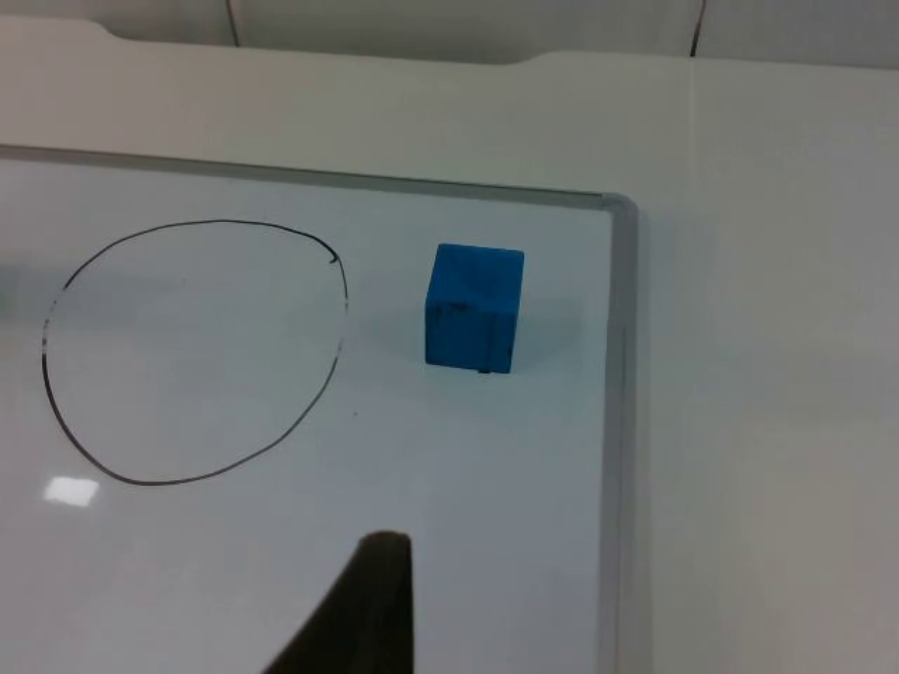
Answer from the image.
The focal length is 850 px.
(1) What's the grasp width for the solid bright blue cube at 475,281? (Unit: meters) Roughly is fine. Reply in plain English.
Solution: Edge to edge, the solid bright blue cube at 475,281 spans 0.05 m.
